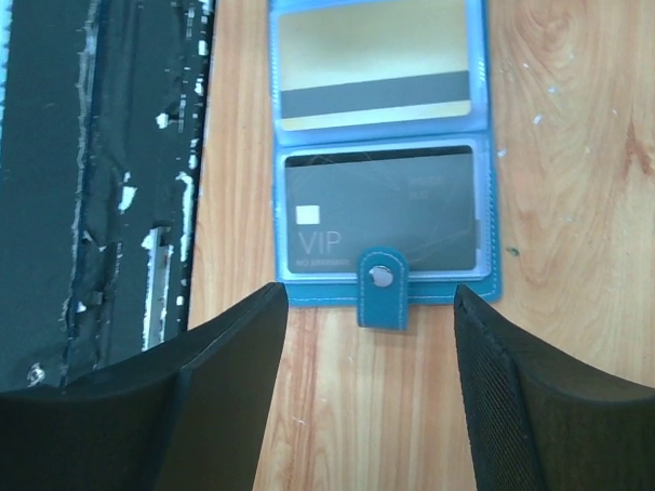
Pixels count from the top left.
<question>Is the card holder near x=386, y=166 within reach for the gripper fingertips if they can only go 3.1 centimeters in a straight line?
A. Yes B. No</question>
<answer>B</answer>
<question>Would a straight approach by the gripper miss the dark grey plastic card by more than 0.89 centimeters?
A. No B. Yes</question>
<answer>B</answer>
